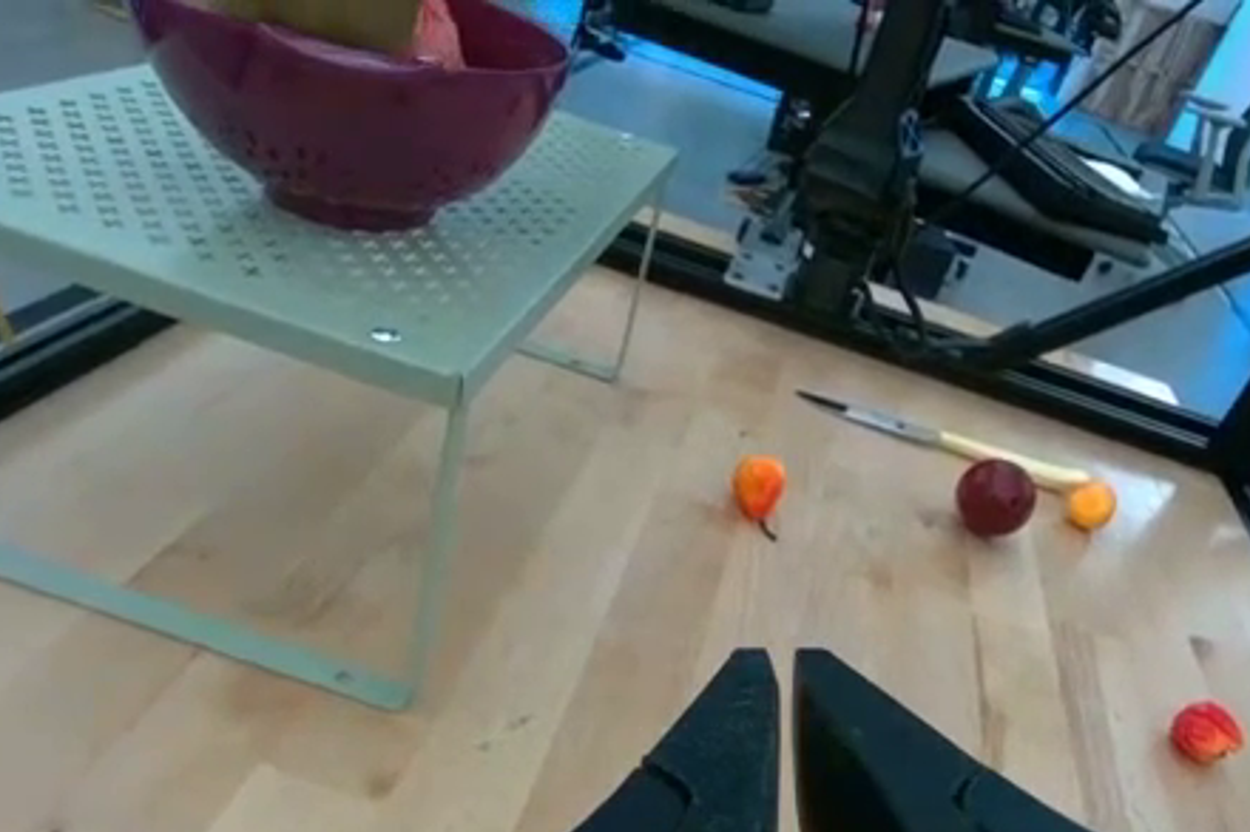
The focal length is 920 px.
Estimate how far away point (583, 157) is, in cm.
48.8
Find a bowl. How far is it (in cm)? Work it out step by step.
Location: (373, 137)
Endpoints: (186, 115), (546, 115)
Apparent span = 546 - 186 = 360 px
Physical span ≈ 11.8 cm
Distance = focal length * physical span / apparent span = 920 * 11.8 / 360 = 30.2 cm
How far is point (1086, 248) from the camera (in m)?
1.045
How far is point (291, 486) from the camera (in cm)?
45.0
